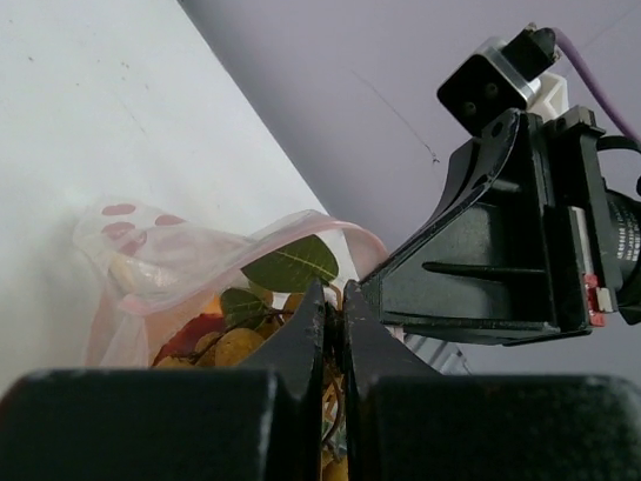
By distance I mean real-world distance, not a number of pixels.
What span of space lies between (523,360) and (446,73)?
43.5 centimetres

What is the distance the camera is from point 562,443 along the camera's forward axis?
0.031 metres

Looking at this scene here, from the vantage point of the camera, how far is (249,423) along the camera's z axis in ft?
0.110

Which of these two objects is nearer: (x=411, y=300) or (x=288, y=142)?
(x=411, y=300)

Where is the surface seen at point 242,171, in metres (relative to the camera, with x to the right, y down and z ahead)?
(-0.103, -0.094, 0.612)

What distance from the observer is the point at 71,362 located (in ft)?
1.159

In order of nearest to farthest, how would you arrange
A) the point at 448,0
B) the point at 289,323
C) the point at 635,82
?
the point at 289,323 → the point at 635,82 → the point at 448,0

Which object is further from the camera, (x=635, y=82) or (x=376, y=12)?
(x=376, y=12)

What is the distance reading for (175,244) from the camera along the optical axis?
45.2 cm

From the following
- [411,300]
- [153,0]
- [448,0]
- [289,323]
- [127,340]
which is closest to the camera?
[289,323]

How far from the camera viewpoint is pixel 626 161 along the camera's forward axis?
502 mm

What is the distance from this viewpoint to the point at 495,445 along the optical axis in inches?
1.21

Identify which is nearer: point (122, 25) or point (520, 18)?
point (520, 18)

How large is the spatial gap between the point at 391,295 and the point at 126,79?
0.523m

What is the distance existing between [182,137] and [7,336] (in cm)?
31.5

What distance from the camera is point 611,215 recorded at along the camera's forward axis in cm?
18.6

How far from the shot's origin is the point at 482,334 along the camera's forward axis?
6.96 inches

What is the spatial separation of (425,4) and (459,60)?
0.087m

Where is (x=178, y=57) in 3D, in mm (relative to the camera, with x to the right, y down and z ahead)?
(-203, -263, 654)

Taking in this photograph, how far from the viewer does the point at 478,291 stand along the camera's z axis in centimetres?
17.5

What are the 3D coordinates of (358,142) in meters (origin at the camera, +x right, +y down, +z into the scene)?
(0.057, -0.151, 0.697)

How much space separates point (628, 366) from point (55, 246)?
69.5 cm

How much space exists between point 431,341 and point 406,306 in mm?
545
